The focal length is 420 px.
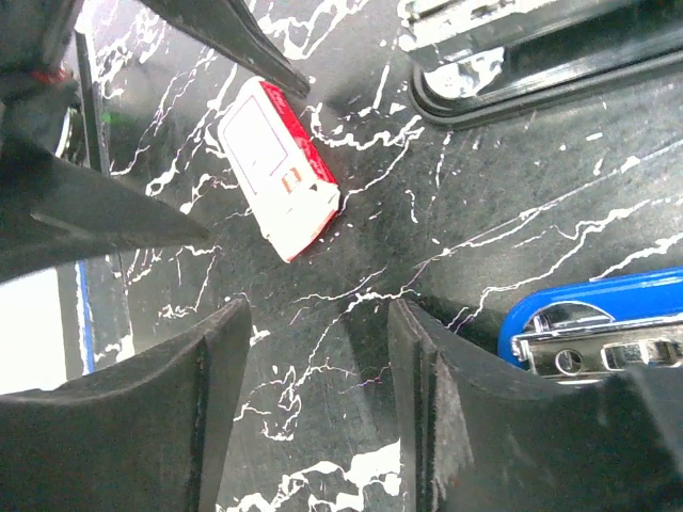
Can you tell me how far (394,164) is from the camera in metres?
0.16

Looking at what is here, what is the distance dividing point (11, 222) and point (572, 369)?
0.18m

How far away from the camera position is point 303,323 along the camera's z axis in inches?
7.46

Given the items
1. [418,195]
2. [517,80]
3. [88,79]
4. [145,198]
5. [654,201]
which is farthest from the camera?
[88,79]

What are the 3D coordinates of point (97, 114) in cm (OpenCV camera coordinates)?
(-21.2, -12.6, 36.0)

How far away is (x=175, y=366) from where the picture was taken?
0.09 metres

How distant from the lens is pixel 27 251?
0.490 feet

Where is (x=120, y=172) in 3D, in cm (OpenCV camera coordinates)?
(-17.2, -6.8, 32.3)

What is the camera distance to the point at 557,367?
97 millimetres

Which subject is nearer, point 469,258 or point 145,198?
point 469,258

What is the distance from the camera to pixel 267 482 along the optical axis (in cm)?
19.8

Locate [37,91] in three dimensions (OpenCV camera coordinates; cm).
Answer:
(-11.2, -6.2, 15.3)

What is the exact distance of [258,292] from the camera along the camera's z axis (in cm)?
21.0

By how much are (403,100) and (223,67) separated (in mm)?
131

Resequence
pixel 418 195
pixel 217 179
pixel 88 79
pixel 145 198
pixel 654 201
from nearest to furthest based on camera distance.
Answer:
1. pixel 654 201
2. pixel 418 195
3. pixel 145 198
4. pixel 217 179
5. pixel 88 79

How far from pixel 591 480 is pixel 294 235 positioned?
0.14 metres

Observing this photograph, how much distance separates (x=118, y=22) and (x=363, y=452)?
377mm

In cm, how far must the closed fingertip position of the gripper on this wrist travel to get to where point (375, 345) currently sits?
3.1

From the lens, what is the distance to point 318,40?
19.4cm

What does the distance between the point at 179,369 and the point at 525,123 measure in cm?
12.4

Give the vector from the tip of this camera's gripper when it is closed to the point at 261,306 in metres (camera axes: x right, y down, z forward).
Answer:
(-0.032, 0.006, 0.058)

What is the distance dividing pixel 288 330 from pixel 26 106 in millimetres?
134

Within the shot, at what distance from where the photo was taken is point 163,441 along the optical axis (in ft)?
0.28

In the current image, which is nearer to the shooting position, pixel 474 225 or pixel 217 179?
pixel 474 225

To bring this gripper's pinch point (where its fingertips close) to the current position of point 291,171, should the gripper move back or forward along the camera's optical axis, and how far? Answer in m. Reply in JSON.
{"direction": "forward", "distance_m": 0.028}

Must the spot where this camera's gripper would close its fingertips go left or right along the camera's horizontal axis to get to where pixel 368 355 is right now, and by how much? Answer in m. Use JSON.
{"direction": "right", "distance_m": 0.019}
